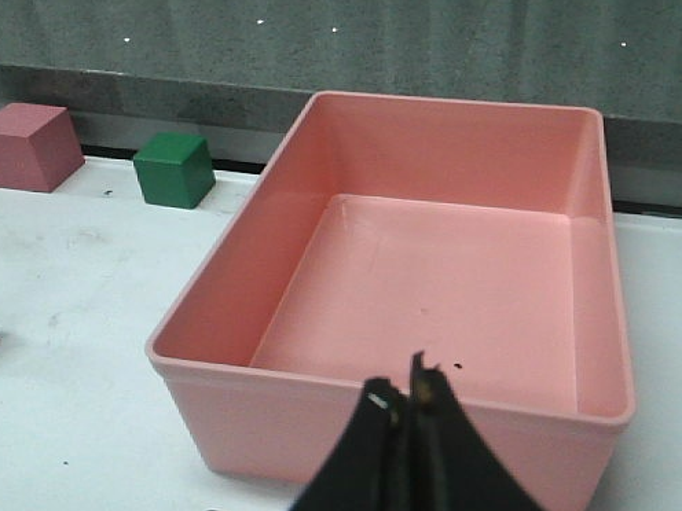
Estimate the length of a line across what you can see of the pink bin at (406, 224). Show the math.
Physical size ≈ 23.6 cm
Opposite edges: (206, 261), (625, 323)
Size in the image = √((625 − 206)² + (323 − 261)²) = 424 px
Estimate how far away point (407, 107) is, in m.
0.562
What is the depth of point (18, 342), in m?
0.486
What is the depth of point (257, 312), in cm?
47.0
